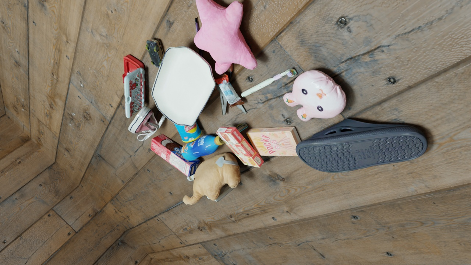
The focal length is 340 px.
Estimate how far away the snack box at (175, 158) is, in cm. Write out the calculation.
Edges: (152, 138), (195, 171)
Actual size ≈ 20.3 cm
Size in the image = √((195 - 152)² + (171 - 138)²) = 54 px
Depth = focal length · actual size / size in the image = 340 · 20.3 / 54 = 127.8 cm
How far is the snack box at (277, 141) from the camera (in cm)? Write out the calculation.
Edges: (250, 141), (301, 141)
Actual size ≈ 14.2 cm
Size in the image = 301 - 250 = 51 px
Depth = focal length · actual size / size in the image = 340 · 14.2 / 51 = 94.7 cm
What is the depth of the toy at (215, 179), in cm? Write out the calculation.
Edges: (182, 200), (238, 164)
Actual size ≈ 22.2 cm
Size in the image = √((238 - 182)² + (200 - 164)²) = 67 px
Depth = focal length · actual size / size in the image = 340 · 22.2 / 67 = 112.7 cm
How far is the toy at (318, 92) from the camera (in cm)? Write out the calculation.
Edges: (297, 77), (336, 116)
Actual size ≈ 12.4 cm
Size in the image = √((336 - 297)² + (116 - 77)²) = 55 px
Depth = focal length · actual size / size in the image = 340 · 12.4 / 55 = 76.7 cm
